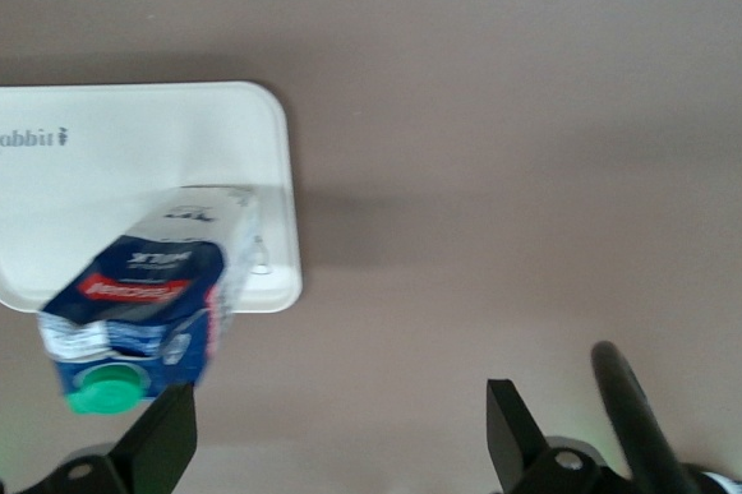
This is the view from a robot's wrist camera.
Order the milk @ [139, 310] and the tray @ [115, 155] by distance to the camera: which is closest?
The milk is closest.
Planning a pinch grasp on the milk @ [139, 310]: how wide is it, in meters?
Something like 0.097 meters.
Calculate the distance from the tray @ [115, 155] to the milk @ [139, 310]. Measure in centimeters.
I get 20.9 centimeters.
